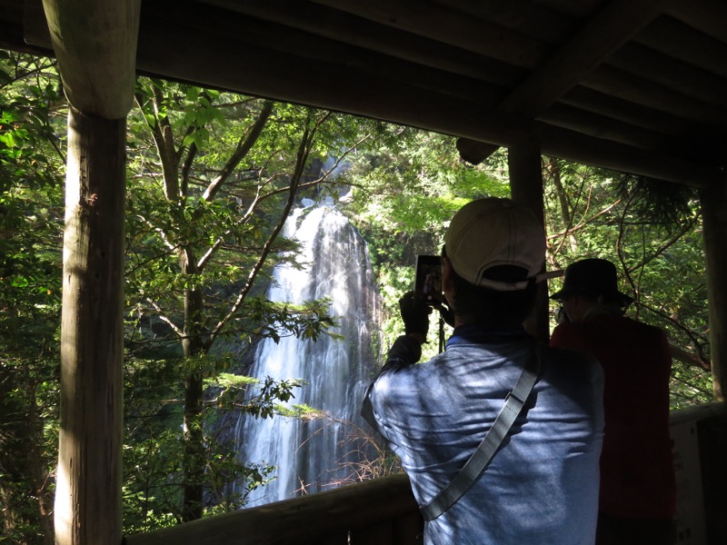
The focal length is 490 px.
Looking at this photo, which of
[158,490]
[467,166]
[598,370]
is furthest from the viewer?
[467,166]

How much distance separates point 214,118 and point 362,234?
1326 centimetres

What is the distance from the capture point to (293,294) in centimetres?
1491

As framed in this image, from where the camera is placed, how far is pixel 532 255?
1.06 m

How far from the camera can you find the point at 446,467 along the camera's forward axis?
3.21 feet

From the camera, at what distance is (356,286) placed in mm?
15281

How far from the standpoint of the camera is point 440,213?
28.9 feet

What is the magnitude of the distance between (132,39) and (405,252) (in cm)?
1414

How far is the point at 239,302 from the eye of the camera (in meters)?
4.90

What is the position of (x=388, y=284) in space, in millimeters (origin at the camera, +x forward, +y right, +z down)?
(14672, 750, 368)

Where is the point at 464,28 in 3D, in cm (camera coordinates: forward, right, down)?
(198, 41, -99)

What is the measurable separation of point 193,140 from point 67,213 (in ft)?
4.72

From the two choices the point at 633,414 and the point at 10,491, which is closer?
the point at 633,414

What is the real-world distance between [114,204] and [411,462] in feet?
3.65

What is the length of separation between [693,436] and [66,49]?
3.45m

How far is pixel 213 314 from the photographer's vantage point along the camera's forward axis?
537cm

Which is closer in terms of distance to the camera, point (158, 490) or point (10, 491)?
point (10, 491)

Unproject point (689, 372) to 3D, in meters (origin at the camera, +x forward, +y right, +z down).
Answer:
(7.54, 5.02, 1.55)

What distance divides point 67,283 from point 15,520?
4181 millimetres

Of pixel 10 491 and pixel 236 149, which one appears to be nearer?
pixel 10 491

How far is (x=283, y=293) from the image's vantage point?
588 inches

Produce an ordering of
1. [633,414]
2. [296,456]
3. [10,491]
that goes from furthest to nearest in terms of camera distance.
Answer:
[296,456]
[10,491]
[633,414]

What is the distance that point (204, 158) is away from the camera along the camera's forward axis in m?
6.15
